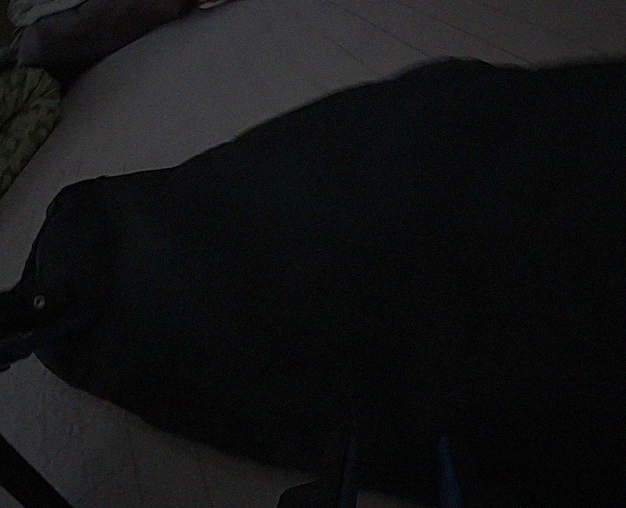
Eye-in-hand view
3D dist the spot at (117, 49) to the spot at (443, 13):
66.1 cm
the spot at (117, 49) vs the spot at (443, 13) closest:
the spot at (443, 13)
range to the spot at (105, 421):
24.2 cm
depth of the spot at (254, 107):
39.9 cm
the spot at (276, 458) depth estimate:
18.1 cm
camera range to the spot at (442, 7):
37.7 cm
